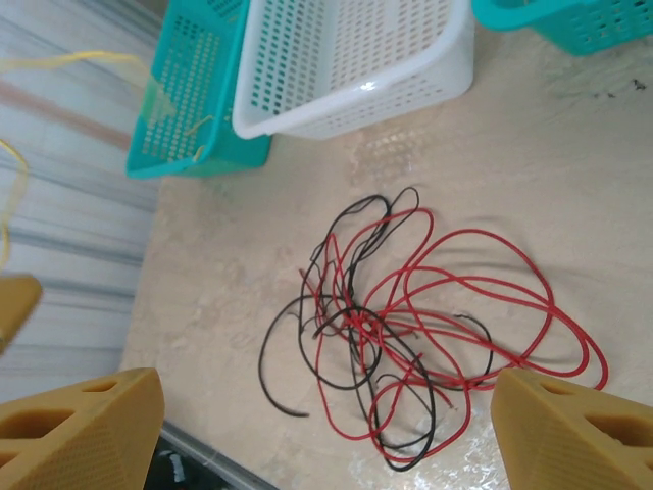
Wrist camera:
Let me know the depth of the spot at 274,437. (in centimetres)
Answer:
43.4 centimetres
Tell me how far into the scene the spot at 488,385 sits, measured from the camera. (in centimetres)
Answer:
29.6 centimetres
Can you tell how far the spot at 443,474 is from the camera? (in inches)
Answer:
12.2 inches
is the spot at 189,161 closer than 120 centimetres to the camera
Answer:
Yes
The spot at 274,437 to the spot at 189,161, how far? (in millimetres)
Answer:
333 millimetres
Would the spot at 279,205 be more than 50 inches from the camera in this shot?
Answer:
No
